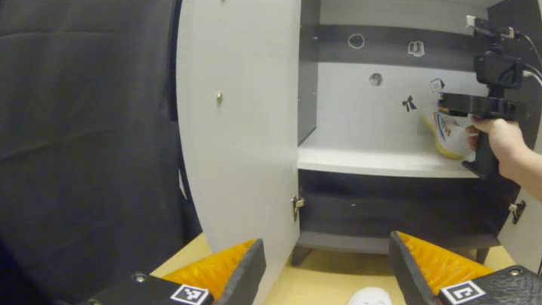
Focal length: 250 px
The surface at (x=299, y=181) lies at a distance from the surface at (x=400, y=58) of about 0.412 m.
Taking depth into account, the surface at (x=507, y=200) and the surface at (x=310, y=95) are 0.521 m apart.
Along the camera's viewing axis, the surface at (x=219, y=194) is 0.218 m out.
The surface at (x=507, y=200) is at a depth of 0.306 m.
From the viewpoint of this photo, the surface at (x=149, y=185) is 1.005 m away.
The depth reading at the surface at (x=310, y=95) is 0.531 m.
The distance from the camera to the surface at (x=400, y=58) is 0.486 m.
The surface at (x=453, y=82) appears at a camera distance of 0.455 m.
